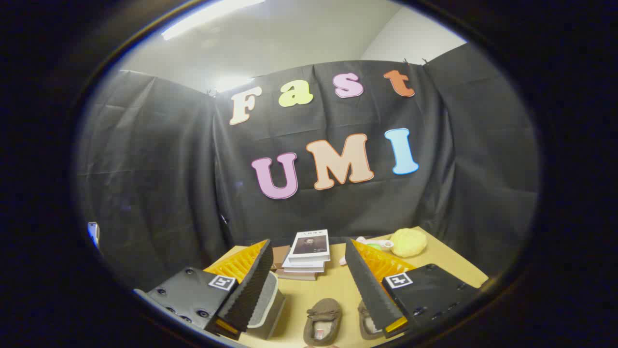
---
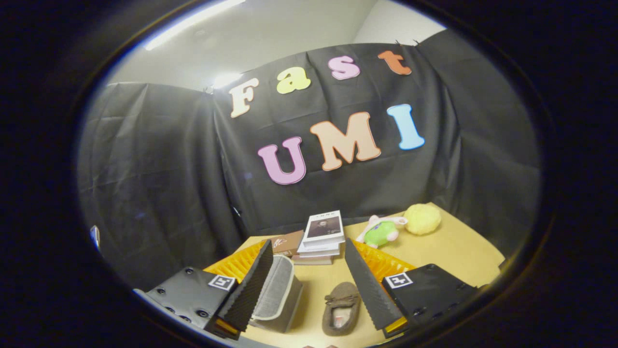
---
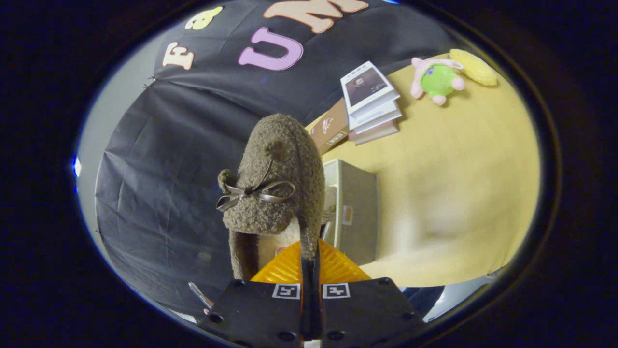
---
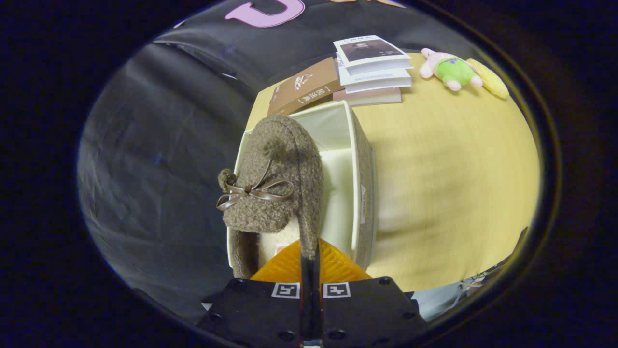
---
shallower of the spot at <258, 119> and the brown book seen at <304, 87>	the brown book seen at <304, 87>
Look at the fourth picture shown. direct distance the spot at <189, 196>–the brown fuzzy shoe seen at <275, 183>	61 centimeters
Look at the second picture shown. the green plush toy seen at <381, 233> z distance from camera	52 centimeters
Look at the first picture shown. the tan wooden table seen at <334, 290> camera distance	42 centimeters
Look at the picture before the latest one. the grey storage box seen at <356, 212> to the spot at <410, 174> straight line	18 centimeters
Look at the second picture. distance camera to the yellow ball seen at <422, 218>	50 centimeters
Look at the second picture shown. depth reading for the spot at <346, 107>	82 centimeters
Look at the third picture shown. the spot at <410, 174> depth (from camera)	35 centimeters
